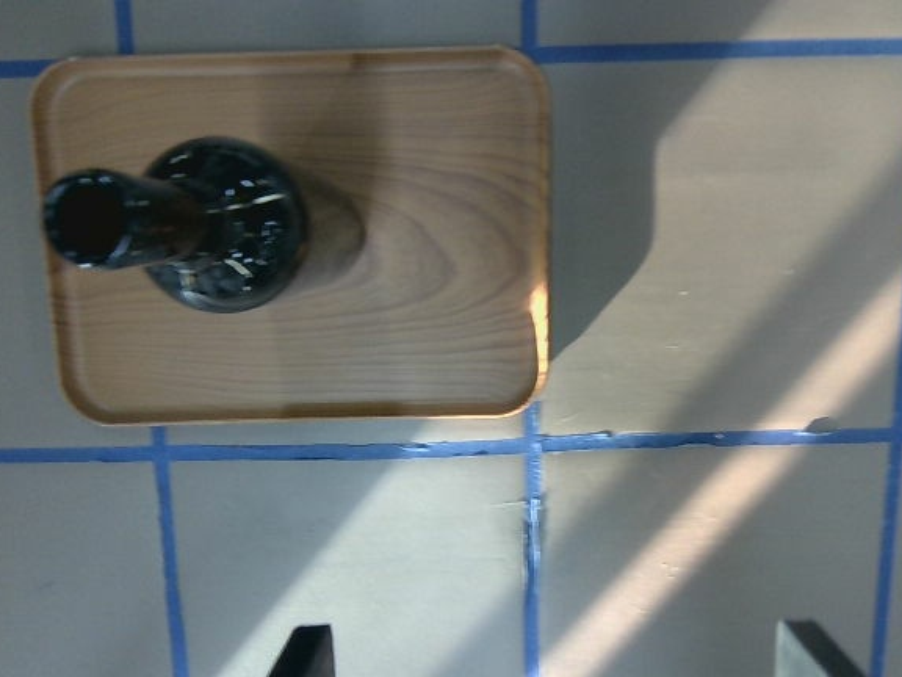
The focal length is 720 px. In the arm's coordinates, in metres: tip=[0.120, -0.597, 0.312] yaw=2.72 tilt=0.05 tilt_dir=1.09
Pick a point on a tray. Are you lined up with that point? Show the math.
Tray: at (429, 325)
Spot straight below the gripper: (515, 393)
Gap right in the image: about -0.053 m
Gap up in the image: about 0.043 m
Image right, in the arm's axes = (cos(yaw), sin(yaw)) = (cos(2.72), sin(2.72)) = (-0.912, 0.409)
Image up, in the arm's axes = (-sin(yaw), cos(yaw)) = (-0.409, -0.912)
Move = gap right * image right + gap up * image up = -0.053 * (-0.912, 0.409) + 0.043 * (-0.409, -0.912) = (0.031, -0.061) m
Target = tip + move = (0.120, -0.597) + (0.031, -0.061) = (0.151, -0.658) m
Length of the move = sqrt(0.031^2 + (-0.061)^2) = 0.068 m
Lined up (within 0.02 m)? 0.068 >= 0.02, so no
